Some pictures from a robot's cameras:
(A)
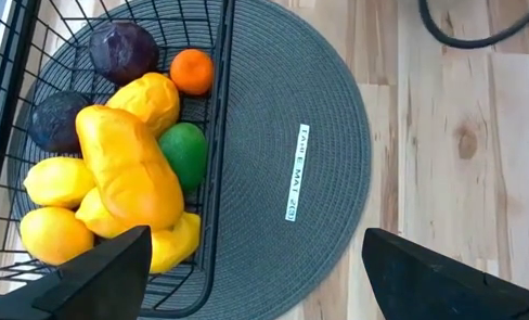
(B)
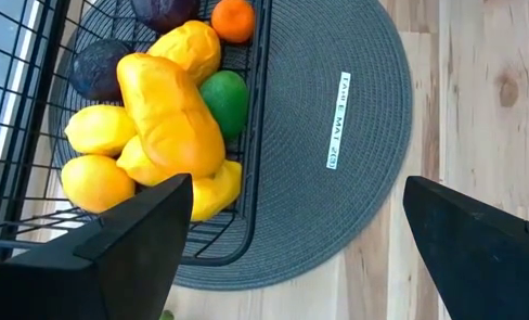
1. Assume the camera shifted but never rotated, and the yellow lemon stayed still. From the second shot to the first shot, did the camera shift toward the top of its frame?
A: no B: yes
B
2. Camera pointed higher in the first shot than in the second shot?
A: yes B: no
A
